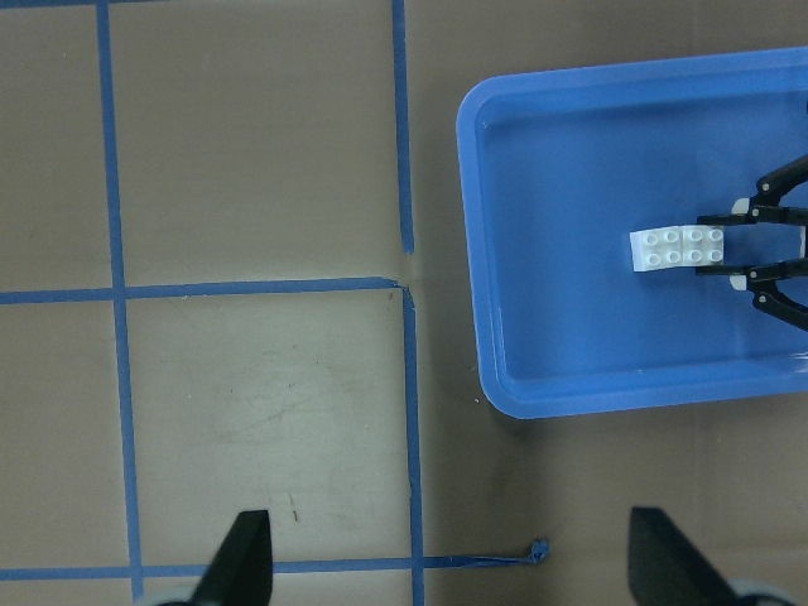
The displacement from the fingertips to the tray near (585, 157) in the end-effector frame is 131 millimeters to the right, 142 millimeters up and 339 millimeters forward.
